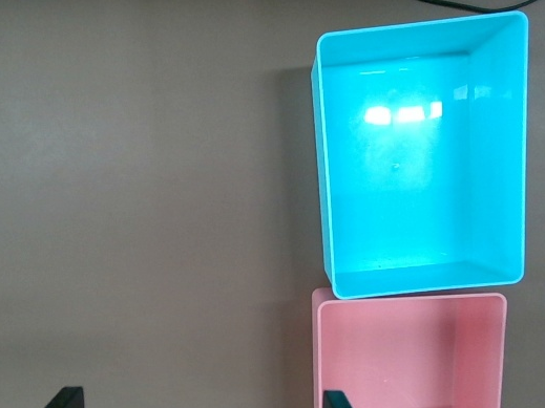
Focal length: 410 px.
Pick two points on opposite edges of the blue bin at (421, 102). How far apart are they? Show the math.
Real span ≈ 32.1 cm
Opposite edges: (417, 23), (436, 289)
Span in pixels = sqrt((436 - 417)^2 + (289 - 23)^2) = 267 px
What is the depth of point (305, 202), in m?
0.595
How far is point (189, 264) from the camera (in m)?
0.613
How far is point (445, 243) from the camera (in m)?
0.601
